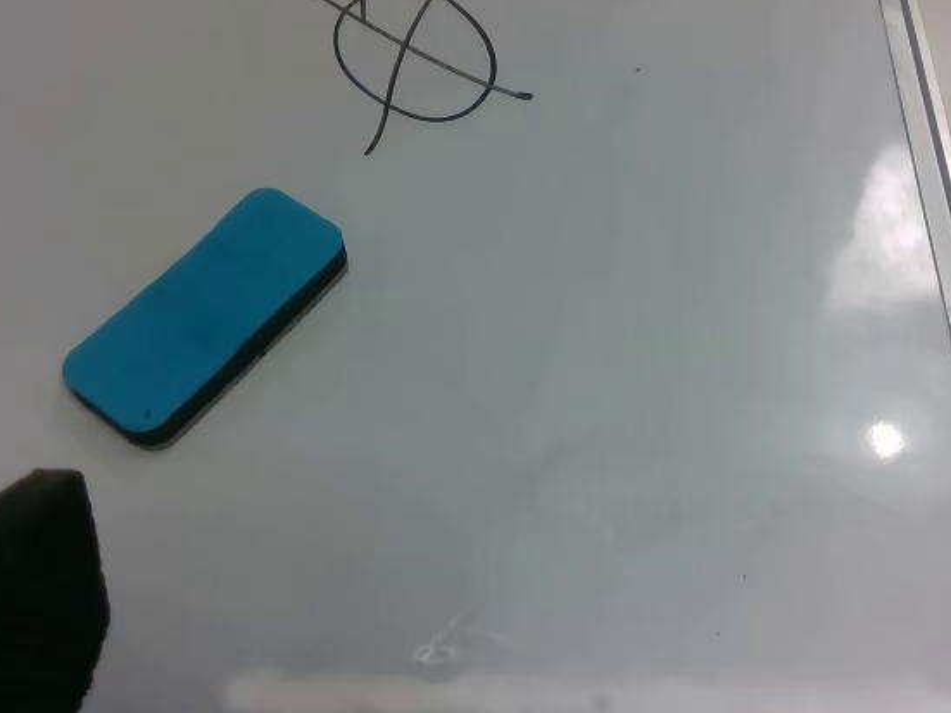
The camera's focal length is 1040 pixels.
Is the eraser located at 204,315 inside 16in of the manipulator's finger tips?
Yep
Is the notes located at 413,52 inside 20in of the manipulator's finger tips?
Yep
